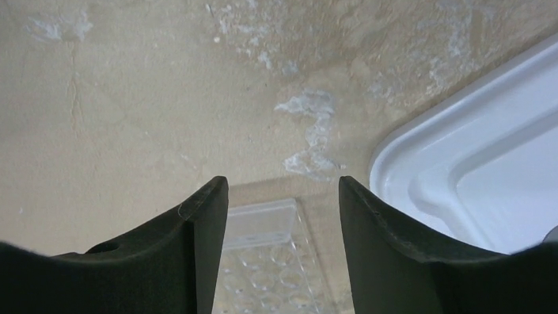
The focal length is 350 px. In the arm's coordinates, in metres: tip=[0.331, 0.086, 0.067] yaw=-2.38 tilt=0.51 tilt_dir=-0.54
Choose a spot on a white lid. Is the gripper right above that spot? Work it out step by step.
White lid: at (495, 169)
Going straight down, the gripper lands at: (298, 134)
Error right in the picture ~ 0.106 m
Error up in the picture ~ -0.009 m
Picture right, in the arm's axes = (cos(yaw), sin(yaw)) = (cos(-2.38), sin(-2.38)) = (-0.724, -0.690)
Picture up, in the arm's axes = (-sin(yaw), cos(yaw)) = (0.690, -0.724)
Move = error right * picture right + error up * picture up = 0.106 * (-0.724, -0.690) + (-0.009) * (0.690, -0.724) = (-0.083, -0.067) m
Target = tip + move = (0.331, 0.086) + (-0.083, -0.067) = (0.248, 0.019) m
Distance to move = sqrt((-0.083)**2 + (-0.067)**2) = 0.107 m
Lined up (within 0.02 m)? 0.107 >= 0.02, so no
